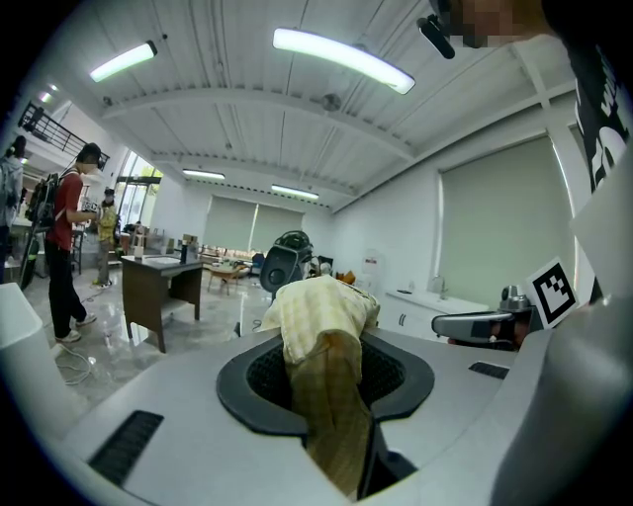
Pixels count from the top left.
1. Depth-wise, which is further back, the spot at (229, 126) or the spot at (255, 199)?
the spot at (255, 199)
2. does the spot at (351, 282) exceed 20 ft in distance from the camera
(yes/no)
no
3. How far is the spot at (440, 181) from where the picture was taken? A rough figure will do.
~5 ft
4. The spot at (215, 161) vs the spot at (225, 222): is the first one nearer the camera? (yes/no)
yes
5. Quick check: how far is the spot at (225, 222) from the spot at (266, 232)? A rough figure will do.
~4 ft
